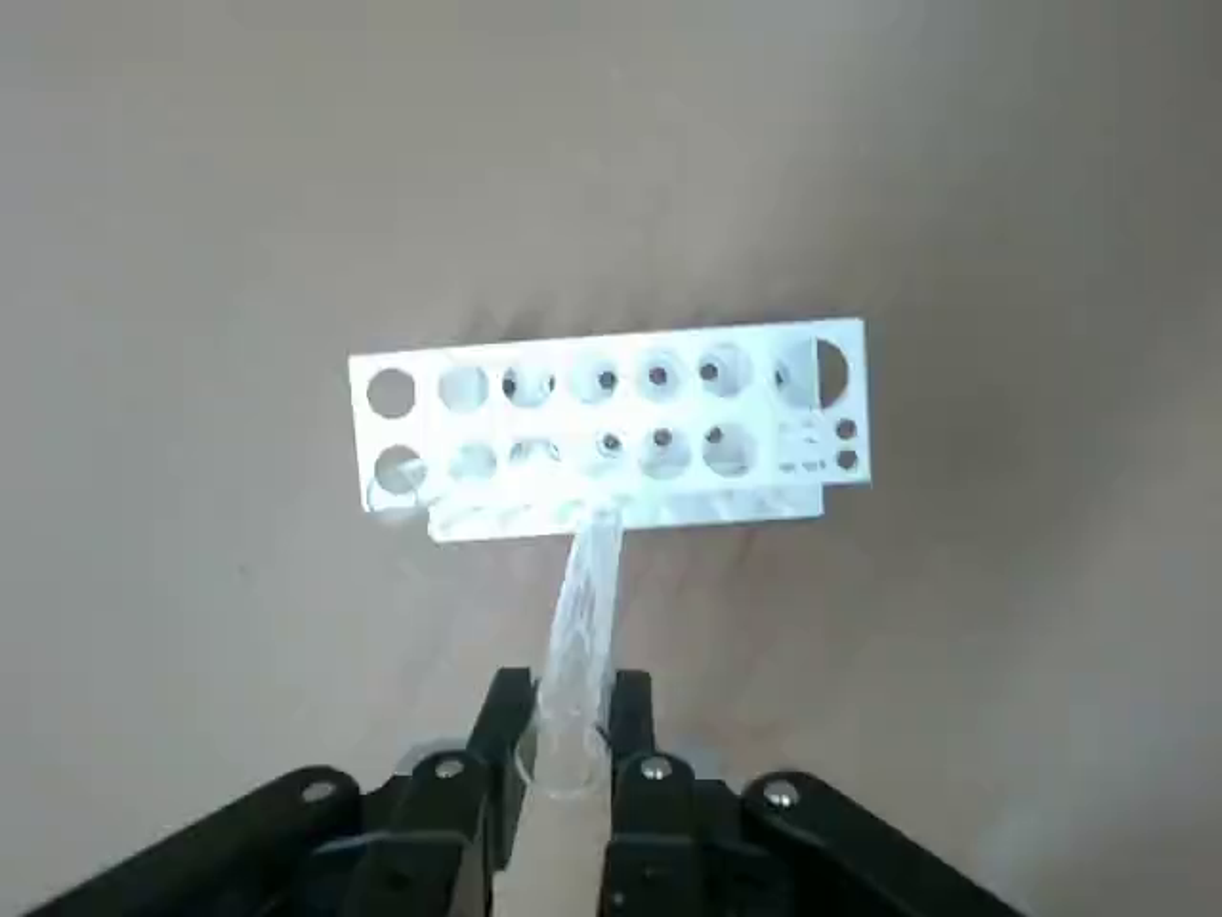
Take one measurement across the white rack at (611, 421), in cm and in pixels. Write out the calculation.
Real size ≈ 21.7 cm
Opposite edges: (356, 452), (868, 414)
Apparent size = √((868 - 356)² + (452 - 414)²) = 513 px
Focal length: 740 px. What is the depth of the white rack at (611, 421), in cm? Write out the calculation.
Depth = focal length × real size / apparent size = 740 × 21.7 / 513 = 31.3 cm
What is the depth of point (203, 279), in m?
0.41
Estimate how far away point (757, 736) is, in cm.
42.7
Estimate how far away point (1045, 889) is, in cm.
42.7
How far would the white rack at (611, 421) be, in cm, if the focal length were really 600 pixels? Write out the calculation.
Depth = focal length × real size / apparent size = 600 × 21.7 / 513 = 25.4 cm
